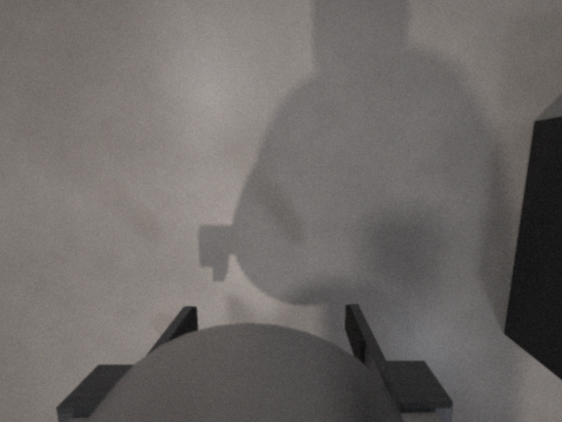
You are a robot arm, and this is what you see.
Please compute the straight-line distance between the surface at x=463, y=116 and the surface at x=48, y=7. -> 23.2 centimeters.
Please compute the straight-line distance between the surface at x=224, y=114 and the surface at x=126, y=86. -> 5.6 centimeters.
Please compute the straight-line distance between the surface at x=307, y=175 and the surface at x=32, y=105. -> 15.8 centimeters.
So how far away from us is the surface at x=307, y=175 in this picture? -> 17.6 centimeters.
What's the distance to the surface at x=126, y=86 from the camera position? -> 17.3 centimeters.
